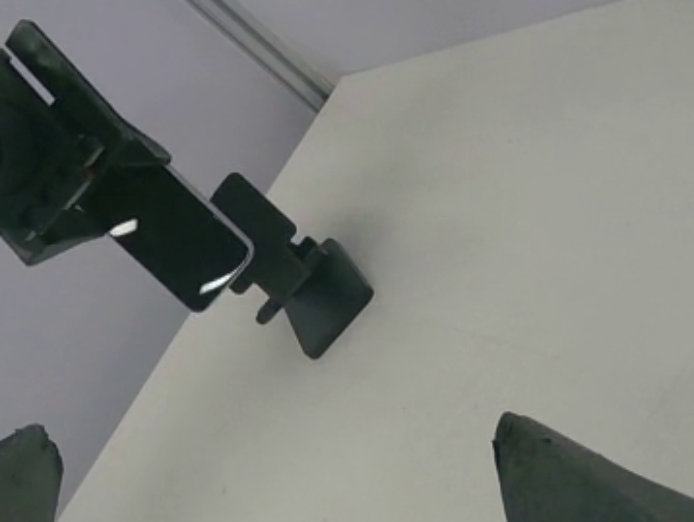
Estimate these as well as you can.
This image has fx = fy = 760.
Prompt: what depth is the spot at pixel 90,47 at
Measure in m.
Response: Around 0.822 metres

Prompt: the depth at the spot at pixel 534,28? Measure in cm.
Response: Around 61.9 centimetres

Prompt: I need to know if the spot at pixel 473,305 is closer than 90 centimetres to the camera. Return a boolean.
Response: True

